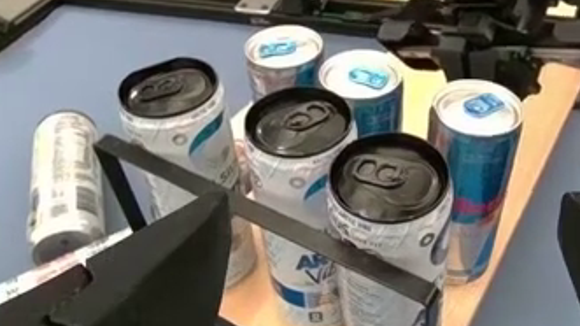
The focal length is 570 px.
### After a 0.6 meters push forward along its pointing axis, is the end effector still shy of the blue-and-silver can at column 286, row 46?
no

### Distance from the end of the fingers to the silver can at column 297, row 121, please.
0.192 meters

### Which way should the end effector shift to line up with the blue-and-silver can at column 286, row 46, left or right?
left

